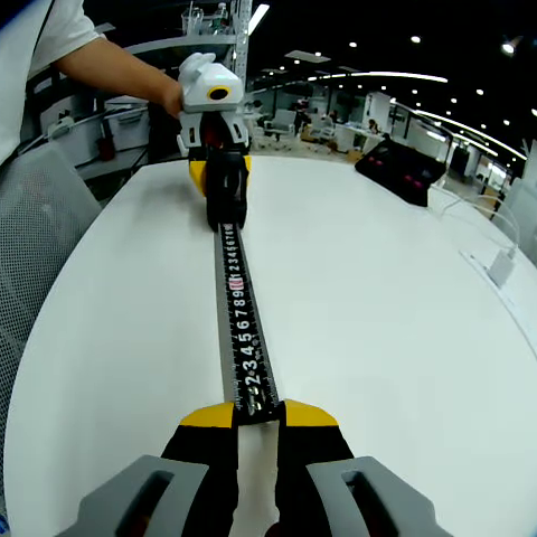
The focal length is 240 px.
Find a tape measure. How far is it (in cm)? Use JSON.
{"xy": [245, 352], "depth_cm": 14.4}
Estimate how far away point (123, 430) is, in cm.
10.5
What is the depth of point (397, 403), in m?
0.130
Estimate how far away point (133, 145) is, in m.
1.055
